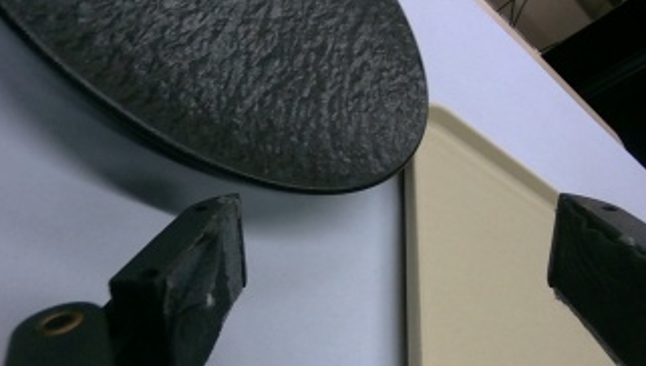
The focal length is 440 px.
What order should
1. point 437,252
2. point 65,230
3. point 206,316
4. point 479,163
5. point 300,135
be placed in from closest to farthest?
point 206,316 → point 65,230 → point 300,135 → point 437,252 → point 479,163

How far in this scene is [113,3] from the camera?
0.509ft

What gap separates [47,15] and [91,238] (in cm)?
6.7

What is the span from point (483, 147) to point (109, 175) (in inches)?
9.30

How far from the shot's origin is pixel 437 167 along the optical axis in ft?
0.85

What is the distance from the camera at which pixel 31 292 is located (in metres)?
0.11

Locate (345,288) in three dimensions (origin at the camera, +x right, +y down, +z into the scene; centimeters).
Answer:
(0.9, 4.3, 17.5)

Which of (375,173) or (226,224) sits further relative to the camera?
(375,173)

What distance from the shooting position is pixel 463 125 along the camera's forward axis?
280mm

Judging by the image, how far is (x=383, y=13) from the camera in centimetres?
24.3

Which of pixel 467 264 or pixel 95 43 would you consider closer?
pixel 95 43

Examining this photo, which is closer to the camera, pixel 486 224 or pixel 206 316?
pixel 206 316

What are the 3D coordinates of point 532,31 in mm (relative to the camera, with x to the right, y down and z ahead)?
(635, -462, 1272)

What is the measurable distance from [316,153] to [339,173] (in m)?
0.01

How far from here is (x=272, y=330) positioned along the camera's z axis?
147mm

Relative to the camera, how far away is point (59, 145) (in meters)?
0.13

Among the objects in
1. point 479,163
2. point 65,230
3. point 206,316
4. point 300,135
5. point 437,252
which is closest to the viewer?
point 206,316

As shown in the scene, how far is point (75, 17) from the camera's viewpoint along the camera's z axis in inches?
5.63

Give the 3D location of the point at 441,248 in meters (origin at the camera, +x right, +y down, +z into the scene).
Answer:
(0.064, 0.035, 0.228)

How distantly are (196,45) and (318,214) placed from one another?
8.2 centimetres

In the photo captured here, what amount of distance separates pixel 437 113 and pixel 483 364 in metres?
0.15

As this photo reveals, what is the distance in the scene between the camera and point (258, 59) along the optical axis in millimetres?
191
